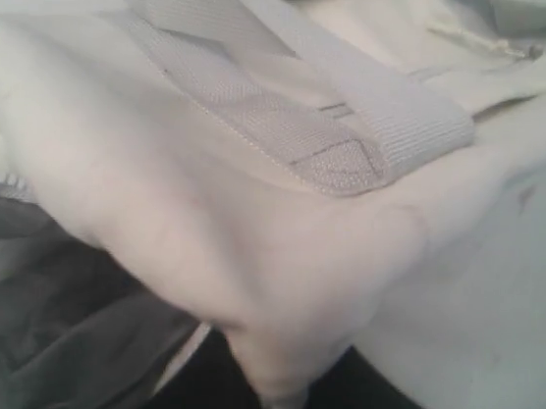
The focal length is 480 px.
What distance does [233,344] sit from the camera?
0.088 m

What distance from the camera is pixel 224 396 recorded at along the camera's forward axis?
0.072m

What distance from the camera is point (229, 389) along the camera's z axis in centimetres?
7.4

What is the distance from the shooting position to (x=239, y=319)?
0.095m

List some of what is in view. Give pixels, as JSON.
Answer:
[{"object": "grey strap", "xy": [343, 121]}]

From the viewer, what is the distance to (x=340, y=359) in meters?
0.084
